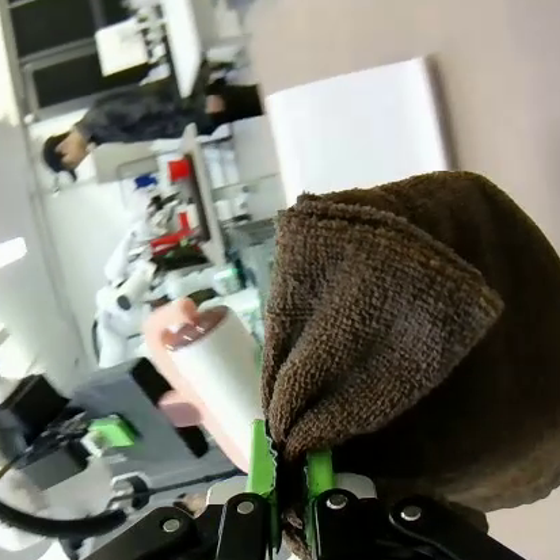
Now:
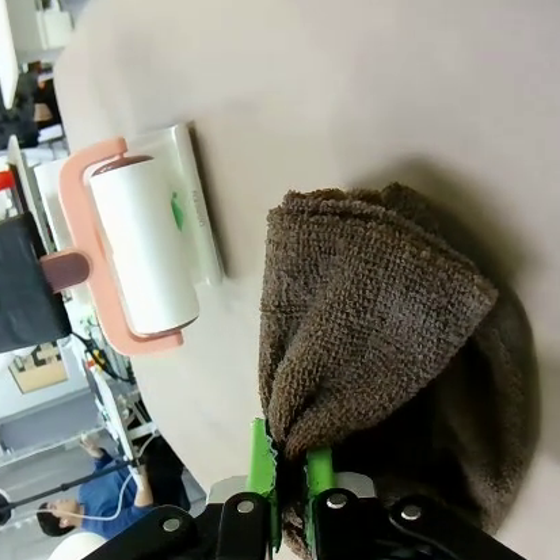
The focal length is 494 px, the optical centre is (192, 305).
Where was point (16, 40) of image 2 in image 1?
[200, 28]
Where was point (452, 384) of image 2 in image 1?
moved
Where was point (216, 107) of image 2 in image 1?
[463, 39]
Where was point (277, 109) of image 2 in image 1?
[533, 31]
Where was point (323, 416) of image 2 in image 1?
moved
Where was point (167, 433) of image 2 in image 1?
hidden
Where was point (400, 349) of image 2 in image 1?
moved
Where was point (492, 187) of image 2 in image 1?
out of view
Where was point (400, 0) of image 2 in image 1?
out of view
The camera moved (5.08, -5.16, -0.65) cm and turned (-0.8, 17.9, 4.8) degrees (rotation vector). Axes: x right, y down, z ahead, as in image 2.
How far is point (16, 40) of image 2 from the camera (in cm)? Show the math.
Same point in image 1: (200, 28)
Lens distortion: too large to triangulate
Estimated depth ≈ 118.6 cm
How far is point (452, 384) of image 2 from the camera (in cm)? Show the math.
Same point in image 1: it moved, so can't triangulate
Estimated depth ≈ 13.4 cm
